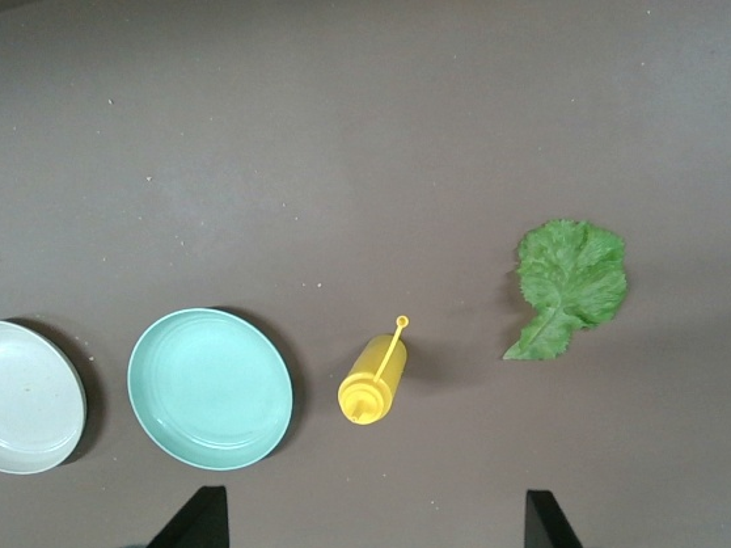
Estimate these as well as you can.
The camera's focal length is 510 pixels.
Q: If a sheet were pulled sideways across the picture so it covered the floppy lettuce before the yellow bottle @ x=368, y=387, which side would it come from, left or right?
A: right
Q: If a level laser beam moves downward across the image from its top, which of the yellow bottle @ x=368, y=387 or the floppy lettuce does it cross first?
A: the floppy lettuce
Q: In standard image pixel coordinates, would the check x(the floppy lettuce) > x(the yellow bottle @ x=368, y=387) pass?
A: yes
